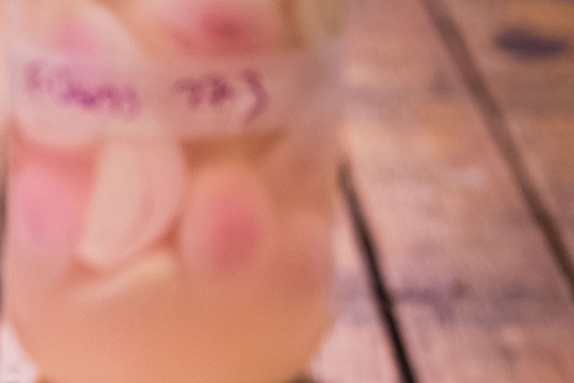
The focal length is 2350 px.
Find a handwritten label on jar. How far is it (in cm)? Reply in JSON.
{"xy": [164, 95], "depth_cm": 76.1}
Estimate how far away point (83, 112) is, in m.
0.775
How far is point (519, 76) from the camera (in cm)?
112.6
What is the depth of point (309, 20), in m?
0.767
